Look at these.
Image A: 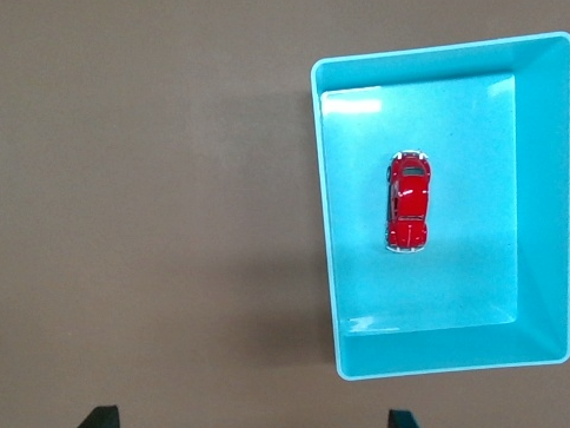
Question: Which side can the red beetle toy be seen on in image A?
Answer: right

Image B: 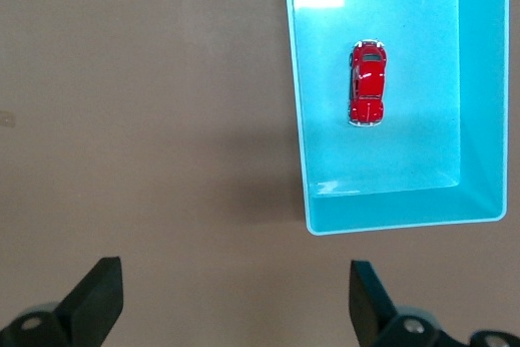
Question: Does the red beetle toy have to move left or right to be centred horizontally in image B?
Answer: left

